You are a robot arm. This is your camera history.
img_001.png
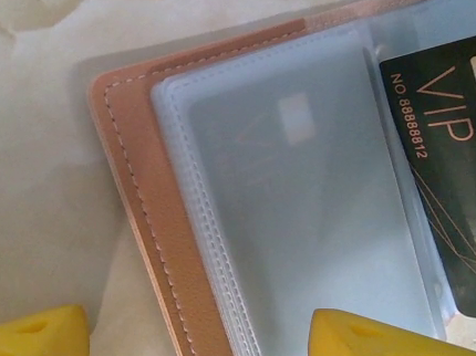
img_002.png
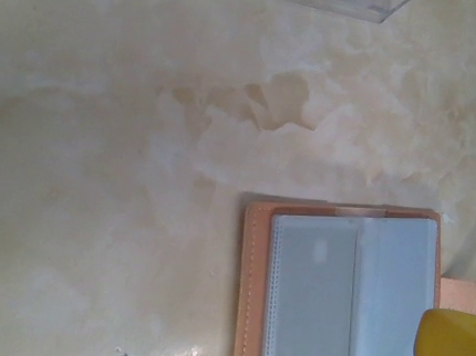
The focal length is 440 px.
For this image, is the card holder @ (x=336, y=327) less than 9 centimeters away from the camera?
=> No
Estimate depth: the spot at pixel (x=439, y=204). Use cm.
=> 29.1 centimeters
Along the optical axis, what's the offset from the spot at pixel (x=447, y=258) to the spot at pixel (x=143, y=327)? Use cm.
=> -13.7 centimeters
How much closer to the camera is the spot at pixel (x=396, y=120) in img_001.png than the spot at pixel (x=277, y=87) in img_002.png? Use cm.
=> 8.1 centimeters
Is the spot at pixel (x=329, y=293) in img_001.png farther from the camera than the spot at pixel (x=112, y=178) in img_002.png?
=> No
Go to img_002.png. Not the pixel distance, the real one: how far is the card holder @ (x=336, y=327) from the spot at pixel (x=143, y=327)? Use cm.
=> 9.9 centimeters
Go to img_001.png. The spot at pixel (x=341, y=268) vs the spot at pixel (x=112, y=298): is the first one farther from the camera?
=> Yes
